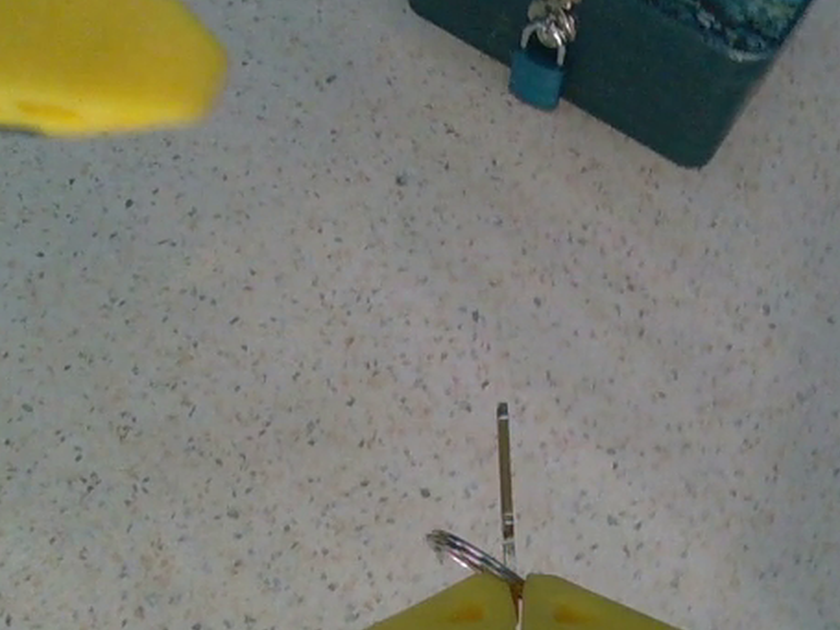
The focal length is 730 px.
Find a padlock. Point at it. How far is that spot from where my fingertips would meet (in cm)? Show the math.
Where the fingertips would meet: at (521, 614), depth ~ 9.3 cm
Padlock: at (538, 65), depth ~ 31.4 cm
Ahead = object depth - fingertip depth = 31.4 - 9.3 = 22.1 cm
Right of the fingertips ~ 1.1 cm
Down from the fingertips ~ -15.6 cm
Distance = sqrt(ahead**2 + right**2 + down**2) = sqrt(22.1**2 + 1.1**2 + (-15.6)**2) = 27.1 cm
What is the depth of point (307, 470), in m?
0.272
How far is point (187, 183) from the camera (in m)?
0.311
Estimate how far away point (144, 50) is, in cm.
12.9
